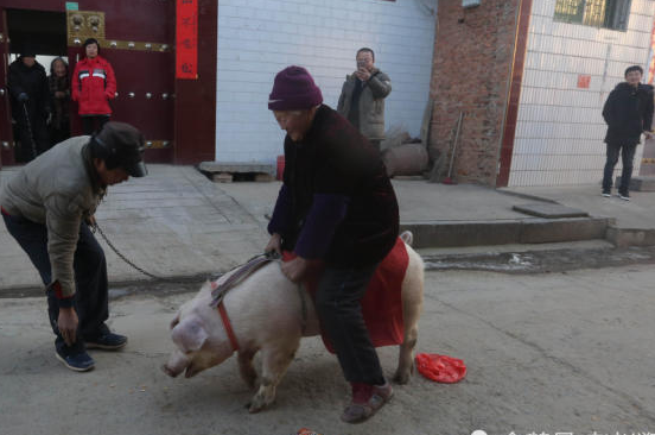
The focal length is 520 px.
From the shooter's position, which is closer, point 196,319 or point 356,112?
point 196,319

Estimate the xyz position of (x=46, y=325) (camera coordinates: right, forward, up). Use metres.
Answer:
(-1.87, 3.44, -0.72)

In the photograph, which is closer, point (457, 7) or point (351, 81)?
point (351, 81)

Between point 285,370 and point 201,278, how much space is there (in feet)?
7.51

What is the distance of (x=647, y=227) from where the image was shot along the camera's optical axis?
669cm

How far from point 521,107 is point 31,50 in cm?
997

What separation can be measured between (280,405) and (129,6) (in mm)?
7039

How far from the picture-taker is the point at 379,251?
2358 mm

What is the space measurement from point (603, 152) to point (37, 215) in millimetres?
9526

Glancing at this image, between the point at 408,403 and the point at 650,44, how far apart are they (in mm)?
9439

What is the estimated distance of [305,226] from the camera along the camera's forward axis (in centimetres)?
224

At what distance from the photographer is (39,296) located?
4088 mm

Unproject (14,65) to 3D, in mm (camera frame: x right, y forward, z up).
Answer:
(-4337, 7166, 2098)

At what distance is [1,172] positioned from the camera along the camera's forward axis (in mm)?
6975

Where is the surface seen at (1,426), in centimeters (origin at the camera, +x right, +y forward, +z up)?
(-143, 227, -92)

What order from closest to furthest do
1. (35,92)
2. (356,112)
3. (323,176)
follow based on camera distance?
(323,176) → (356,112) → (35,92)

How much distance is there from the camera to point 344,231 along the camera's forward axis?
2.30m

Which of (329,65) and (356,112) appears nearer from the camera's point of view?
(356,112)

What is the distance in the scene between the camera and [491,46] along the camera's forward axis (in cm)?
856

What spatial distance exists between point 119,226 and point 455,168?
20.1 ft

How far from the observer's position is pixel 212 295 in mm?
2420

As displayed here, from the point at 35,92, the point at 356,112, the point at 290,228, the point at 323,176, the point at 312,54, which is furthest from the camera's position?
the point at 312,54

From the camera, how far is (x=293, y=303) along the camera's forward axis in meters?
2.40
